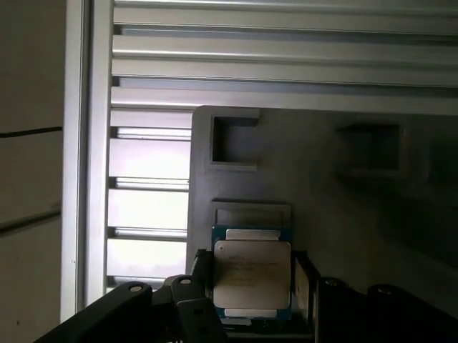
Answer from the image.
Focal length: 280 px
<question>the cpu at 252,274 or pixel 82,79 nearer to camera
Return JSON.</question>
<answer>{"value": "cpu at 252,274"}</answer>
<question>How far is pixel 416,89 from me, looking through this camera (centimeters)? Return JSON.</question>
<answer>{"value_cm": 21.5}</answer>
<question>How far is pixel 3,124 from me, looking through this camera (centimeters)? Return JSON.</question>
<answer>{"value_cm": 103.7}</answer>
<question>please estimate depth for pixel 290,267
(in centimeters) Return JSON.</question>
<answer>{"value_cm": 15.4}</answer>
<question>What depth would a depth sensor at the camera report for pixel 272,322 (centimeters)? Return JSON.</question>
<answer>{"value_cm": 16.1}</answer>
<question>What's the 3D distance pixel 257,123 to the cpu at 252,274 (centimeters)? Return JSON.</question>
<answer>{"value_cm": 11.0}</answer>
<question>How far do you reckon pixel 334,170 is from pixel 272,322 (centimeters)? Return JSON.</question>
<answer>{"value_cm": 11.5}</answer>
<question>From this vantage point, how far off is pixel 257,123 (centimeters)? Return JSON.</question>
<answer>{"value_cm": 21.2}</answer>
